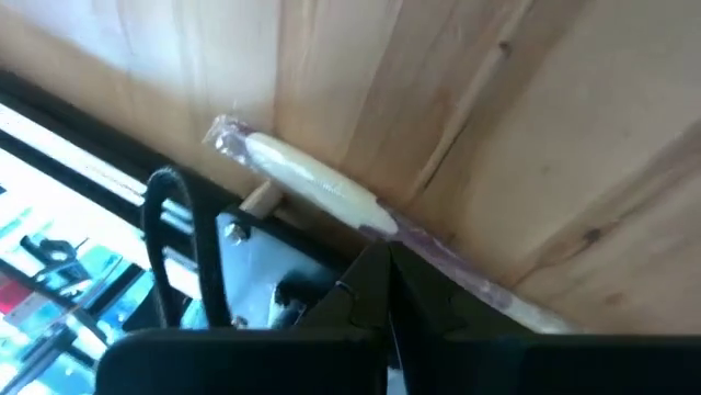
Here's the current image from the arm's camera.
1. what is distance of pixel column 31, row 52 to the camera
About 14.2 cm.
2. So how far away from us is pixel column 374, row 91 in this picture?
About 9.2 cm.
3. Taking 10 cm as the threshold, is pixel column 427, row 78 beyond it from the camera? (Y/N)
N.
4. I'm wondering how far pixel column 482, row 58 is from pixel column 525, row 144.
About 2.3 cm.
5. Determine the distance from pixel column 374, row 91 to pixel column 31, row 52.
About 14.8 cm.
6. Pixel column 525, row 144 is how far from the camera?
About 8.4 cm.
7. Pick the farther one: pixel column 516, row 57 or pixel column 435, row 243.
Pixel column 435, row 243.
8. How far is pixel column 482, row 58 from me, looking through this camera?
About 7.6 cm.
